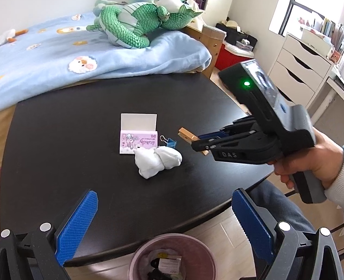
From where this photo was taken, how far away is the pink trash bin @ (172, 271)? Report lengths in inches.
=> 16.0 inches
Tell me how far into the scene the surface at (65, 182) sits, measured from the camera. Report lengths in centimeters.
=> 21.1 centimeters
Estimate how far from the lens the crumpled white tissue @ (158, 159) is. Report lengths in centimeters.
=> 23.9 centimeters
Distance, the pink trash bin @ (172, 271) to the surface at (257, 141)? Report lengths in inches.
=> 19.1 inches
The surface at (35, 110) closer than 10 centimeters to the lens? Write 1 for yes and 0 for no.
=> 0
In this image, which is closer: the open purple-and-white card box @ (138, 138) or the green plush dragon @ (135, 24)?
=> the open purple-and-white card box
